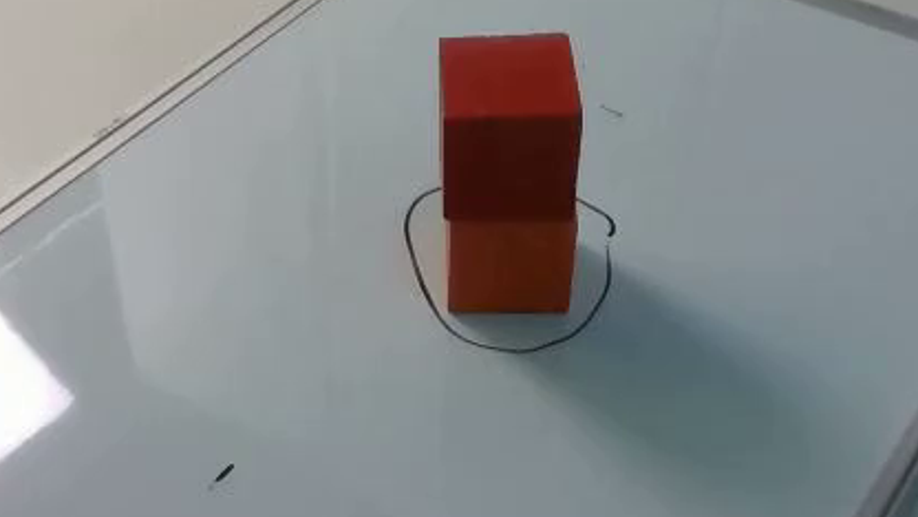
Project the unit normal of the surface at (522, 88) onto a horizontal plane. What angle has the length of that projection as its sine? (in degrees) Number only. 2
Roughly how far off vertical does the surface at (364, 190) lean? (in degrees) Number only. 89
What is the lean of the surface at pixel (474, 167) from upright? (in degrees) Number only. 0
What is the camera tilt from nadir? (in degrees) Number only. 48
